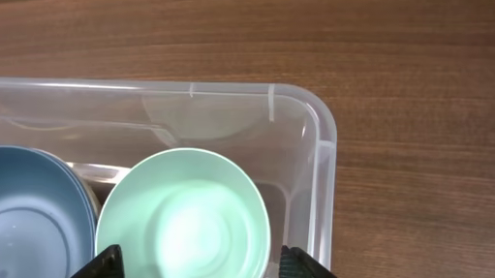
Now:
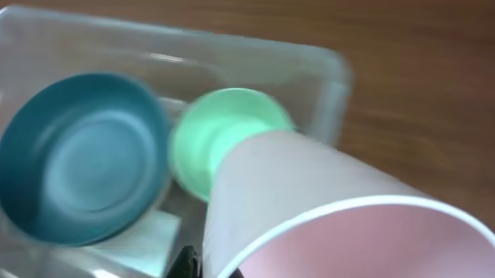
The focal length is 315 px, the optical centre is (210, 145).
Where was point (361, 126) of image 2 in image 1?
[357, 170]
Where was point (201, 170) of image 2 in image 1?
[149, 266]
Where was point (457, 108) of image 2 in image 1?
[472, 132]
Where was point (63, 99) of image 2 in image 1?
out of view
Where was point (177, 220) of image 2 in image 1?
out of view
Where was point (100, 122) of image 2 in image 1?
[4, 213]
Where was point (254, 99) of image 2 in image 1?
[208, 160]
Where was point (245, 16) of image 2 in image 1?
[187, 47]
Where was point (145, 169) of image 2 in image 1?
[71, 277]
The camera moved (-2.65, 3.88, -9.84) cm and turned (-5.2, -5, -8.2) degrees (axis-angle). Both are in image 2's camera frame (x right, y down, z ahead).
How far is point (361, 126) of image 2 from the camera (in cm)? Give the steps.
Same point in image 1: (357, 170)
Lens distortion: small
Corrected for the turn = (357, 170) rotated by (5.2, 5, 8.2) degrees = (388, 165)
Disparity in y = 165 - 126 = 39 px
Pixels from centre = 165 - 145 = 20 px
Depth = (focal length * move down - pixels from centre * move ahead) / disparity = (315 * 3.88 - 20 * (-9.84)) / 39 = (1222.2 - (-196.8)) / 39 = 1419 / 39 = 36.4 cm
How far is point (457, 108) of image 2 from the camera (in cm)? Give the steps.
Same point in image 1: (472, 132)
Lens distortion: small
Corrected for the turn = (472, 132) rotated by (5.2, 5, 8.2) degrees = (524, 144)
Disparity in x = 524 - 457 = 67 px
Pixels from centre = 524 - 210 = 314 px
Depth = (focal length * move right - pixels from centre * move ahead) / disparity = (315 * (-2.65) - 314 * (-9.84)) / 67 = (-834.75 - (-3089.76)) / 67 = 2255.01 / 67 = 33.7 cm
